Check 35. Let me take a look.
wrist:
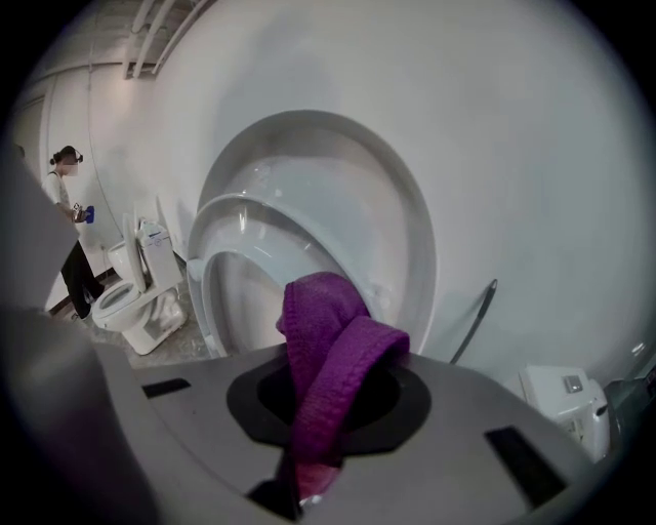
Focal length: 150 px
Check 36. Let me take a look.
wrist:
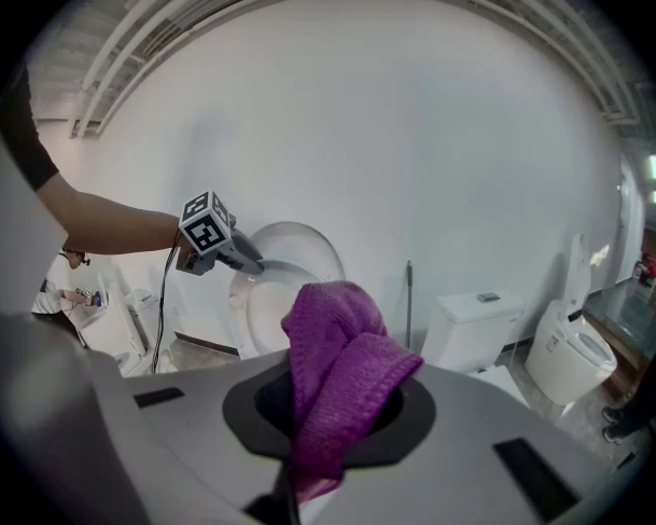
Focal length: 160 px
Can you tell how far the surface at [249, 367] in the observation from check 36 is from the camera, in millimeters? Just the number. 68
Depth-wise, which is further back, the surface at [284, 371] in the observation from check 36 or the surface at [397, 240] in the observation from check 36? surface at [397, 240] in the observation from check 36
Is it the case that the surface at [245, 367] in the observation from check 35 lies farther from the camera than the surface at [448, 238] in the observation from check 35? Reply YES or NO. NO
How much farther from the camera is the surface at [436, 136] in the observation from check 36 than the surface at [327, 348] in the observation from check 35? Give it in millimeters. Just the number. 455
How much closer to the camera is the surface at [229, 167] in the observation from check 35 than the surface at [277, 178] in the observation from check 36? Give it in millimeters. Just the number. 527
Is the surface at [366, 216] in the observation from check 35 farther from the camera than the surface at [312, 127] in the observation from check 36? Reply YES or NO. NO
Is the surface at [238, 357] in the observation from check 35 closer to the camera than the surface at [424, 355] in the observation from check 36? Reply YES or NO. YES
